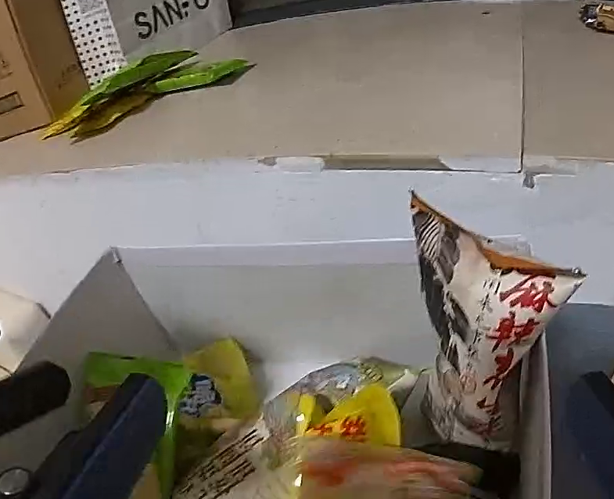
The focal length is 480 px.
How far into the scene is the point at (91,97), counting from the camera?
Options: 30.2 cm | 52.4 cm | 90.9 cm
52.4 cm
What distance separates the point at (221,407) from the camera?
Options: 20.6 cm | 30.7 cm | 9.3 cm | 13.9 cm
30.7 cm
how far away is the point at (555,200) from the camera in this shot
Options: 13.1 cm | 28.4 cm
28.4 cm
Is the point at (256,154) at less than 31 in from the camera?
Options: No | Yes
Yes
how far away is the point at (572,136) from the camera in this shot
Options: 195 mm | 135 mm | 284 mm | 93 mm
284 mm
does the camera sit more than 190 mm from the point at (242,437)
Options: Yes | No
Yes
